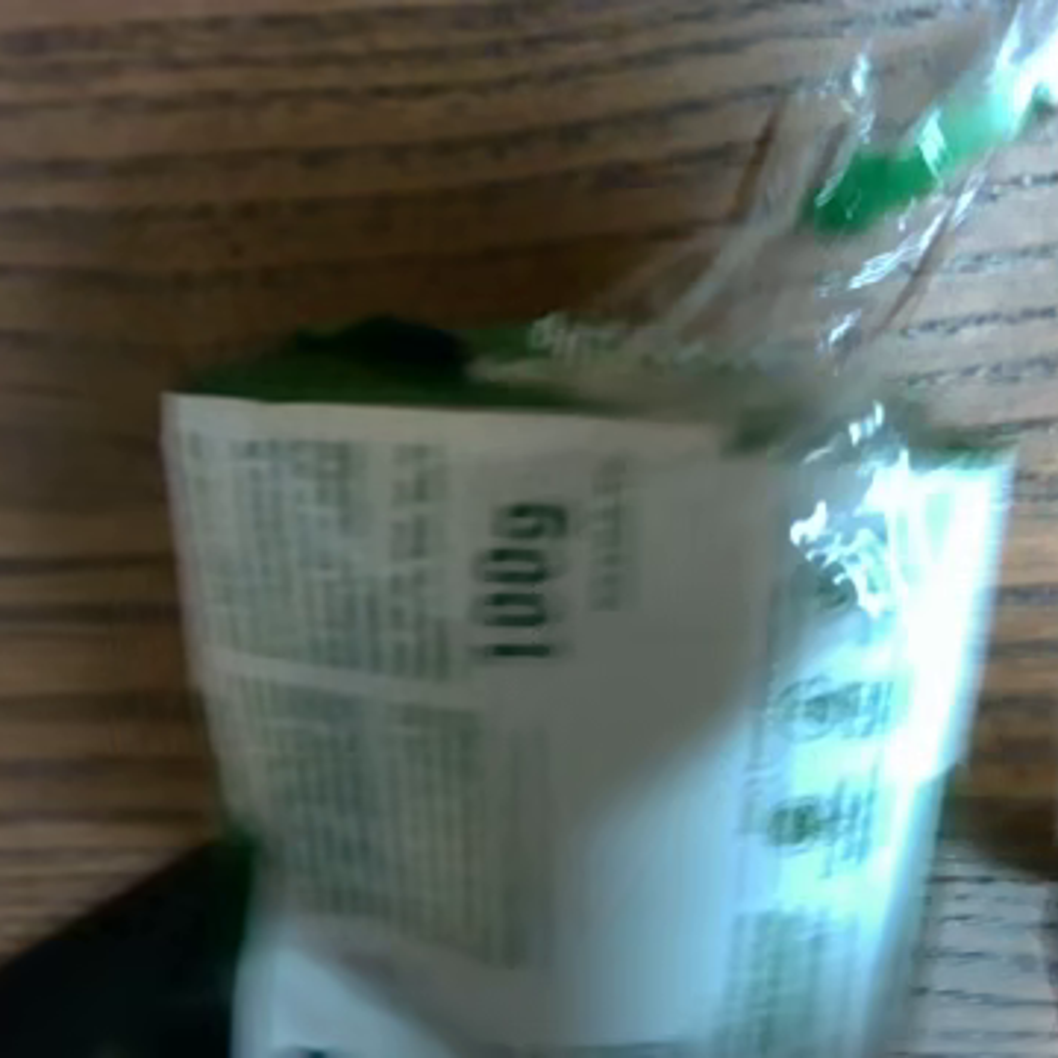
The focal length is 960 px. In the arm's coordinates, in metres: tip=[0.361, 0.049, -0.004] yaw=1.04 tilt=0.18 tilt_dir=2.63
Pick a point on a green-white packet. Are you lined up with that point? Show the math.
Green-white packet: pixel (592, 556)
Going straight down, the gripper lands at: (665, 870)
Offset right in the picture: about -0.005 m
Offset up in the picture: about 0.040 m
Picture right, in the arm's axes = (cos(yaw), sin(yaw)) = (cos(1.04), sin(1.04)) = (0.506, 0.862)
Picture up, in the arm's axes = (-sin(yaw), cos(yaw)) = (-0.862, 0.506)
Move = offset right * picture right + offset up * picture up = -0.005 * (0.506, 0.862) + 0.040 * (-0.862, 0.506) = (-0.037, 0.016) m
Target = tip + move = (0.361, 0.049) + (-0.037, 0.016) = (0.324, 0.065) m
Length of the move = sqrt((-0.037)^2 + 0.016^2) = 0.040 m
Lined up (within 0.02 m)? 0.040 >= 0.02, so no
